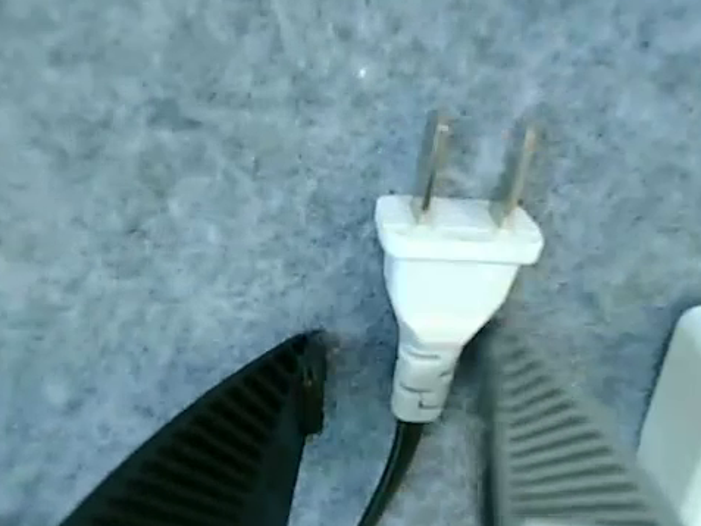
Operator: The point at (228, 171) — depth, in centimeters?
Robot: Approx. 10.1cm
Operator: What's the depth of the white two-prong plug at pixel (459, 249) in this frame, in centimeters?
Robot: Approx. 9.9cm
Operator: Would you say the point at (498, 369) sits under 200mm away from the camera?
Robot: Yes
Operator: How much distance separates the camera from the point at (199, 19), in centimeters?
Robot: Approx. 8.9cm
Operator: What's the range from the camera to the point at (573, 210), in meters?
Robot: Approx. 0.108m
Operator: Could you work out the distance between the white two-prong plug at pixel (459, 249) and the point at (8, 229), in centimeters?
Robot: Approx. 6.9cm
